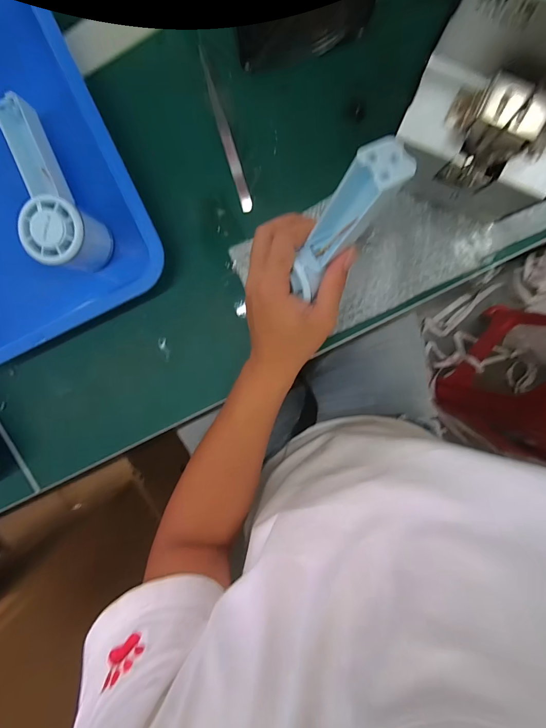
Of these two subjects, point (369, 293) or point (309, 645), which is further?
point (369, 293)

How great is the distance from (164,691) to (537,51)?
0.458 m

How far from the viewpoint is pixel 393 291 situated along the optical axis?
32.4cm

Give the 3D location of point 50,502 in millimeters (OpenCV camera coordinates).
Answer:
(-468, 290, 703)

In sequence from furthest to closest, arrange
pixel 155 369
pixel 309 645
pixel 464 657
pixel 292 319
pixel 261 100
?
pixel 155 369
pixel 261 100
pixel 292 319
pixel 309 645
pixel 464 657

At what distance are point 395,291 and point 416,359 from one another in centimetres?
22.0

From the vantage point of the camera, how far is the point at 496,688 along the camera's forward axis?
0.146 m

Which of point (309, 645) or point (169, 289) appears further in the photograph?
point (169, 289)

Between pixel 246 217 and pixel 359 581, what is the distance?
322 millimetres

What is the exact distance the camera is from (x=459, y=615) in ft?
0.588

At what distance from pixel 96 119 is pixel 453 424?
3.714 feet

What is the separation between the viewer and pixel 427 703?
146mm

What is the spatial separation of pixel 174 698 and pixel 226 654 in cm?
3.6

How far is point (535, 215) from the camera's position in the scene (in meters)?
0.315

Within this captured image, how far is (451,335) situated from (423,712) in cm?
106.3

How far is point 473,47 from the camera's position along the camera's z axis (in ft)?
0.785

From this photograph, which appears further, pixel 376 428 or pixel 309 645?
pixel 376 428

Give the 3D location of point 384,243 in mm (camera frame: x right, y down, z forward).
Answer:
(107, -115, 321)

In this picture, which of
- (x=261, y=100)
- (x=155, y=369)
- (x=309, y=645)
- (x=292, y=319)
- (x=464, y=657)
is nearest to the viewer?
(x=464, y=657)

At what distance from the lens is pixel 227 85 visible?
31.3 cm

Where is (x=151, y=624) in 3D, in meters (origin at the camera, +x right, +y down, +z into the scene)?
(-0.092, 0.197, 0.253)

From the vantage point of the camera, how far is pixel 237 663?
0.616 ft

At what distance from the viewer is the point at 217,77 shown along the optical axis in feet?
1.023
